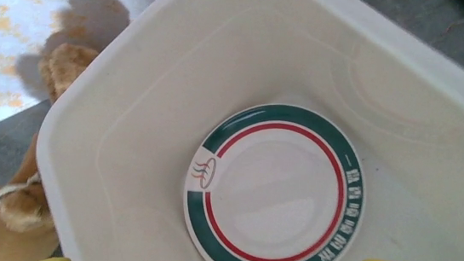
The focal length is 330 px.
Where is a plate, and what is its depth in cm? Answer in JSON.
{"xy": [272, 194], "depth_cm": 33.5}
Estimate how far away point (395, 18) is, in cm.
35.2
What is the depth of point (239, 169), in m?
0.35
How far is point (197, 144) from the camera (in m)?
0.36
